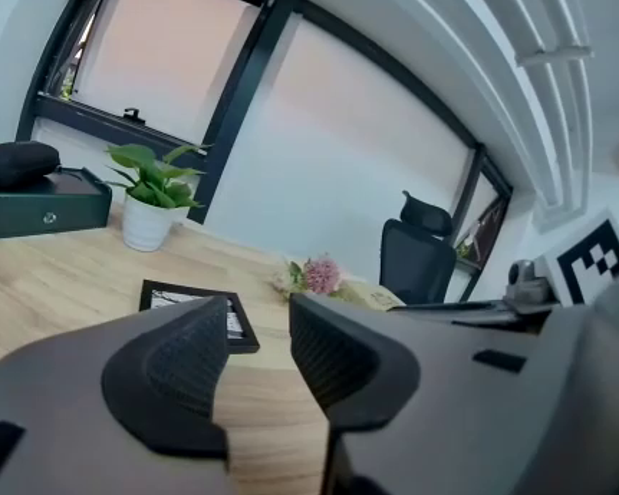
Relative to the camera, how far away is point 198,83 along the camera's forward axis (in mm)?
666

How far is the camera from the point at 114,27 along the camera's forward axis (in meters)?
0.377

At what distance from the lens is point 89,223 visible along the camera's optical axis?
0.863 feet

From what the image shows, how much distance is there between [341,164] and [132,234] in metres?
0.963

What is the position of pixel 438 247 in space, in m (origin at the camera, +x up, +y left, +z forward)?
(-0.021, -0.643, 1.059)

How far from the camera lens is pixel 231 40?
621 millimetres

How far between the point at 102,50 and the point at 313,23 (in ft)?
3.351

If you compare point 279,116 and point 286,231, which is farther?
point 286,231

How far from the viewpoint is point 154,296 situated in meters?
0.247

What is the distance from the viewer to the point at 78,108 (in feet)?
1.403

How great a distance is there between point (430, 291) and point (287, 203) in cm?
81.0

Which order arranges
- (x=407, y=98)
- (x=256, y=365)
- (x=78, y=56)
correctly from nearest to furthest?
(x=256, y=365), (x=78, y=56), (x=407, y=98)

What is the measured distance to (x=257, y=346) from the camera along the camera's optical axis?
0.916 feet

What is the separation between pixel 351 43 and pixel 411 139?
64.4 centimetres

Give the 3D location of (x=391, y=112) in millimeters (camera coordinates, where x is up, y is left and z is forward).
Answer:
(708, -484, 1040)

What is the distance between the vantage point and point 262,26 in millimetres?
564

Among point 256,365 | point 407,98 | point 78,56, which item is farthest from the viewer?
point 407,98

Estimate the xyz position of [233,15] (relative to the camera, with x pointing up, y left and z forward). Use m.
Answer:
(1.001, 0.280, 0.559)

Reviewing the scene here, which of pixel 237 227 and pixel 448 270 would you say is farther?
pixel 448 270

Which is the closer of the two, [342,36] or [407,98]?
[342,36]

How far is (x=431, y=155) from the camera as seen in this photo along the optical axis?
50.36 inches

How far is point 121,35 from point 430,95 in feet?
5.520

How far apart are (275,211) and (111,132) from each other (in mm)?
798
